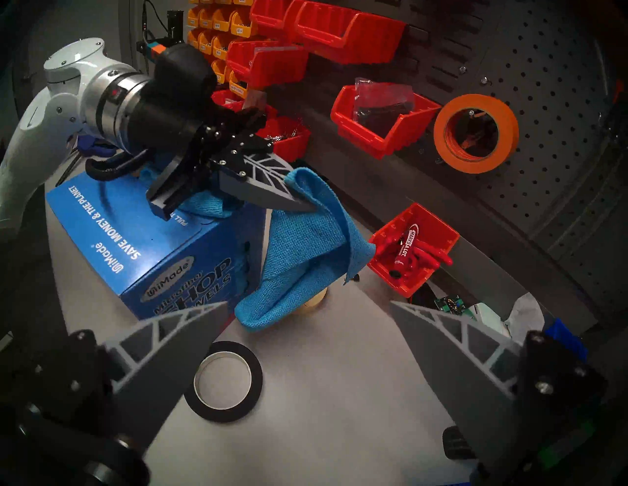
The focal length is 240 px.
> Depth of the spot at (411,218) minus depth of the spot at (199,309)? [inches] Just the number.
13.6
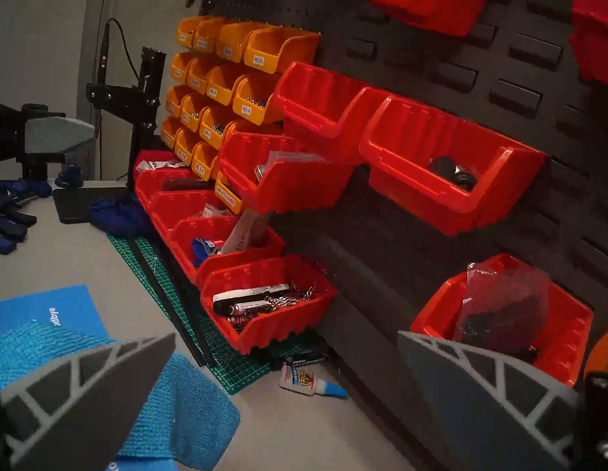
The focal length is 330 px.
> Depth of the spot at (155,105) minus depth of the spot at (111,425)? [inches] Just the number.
23.0
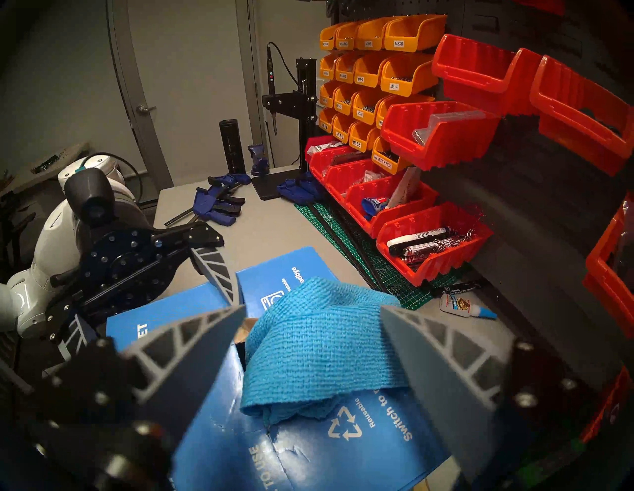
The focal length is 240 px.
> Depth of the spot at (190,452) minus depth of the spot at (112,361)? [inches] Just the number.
2.0
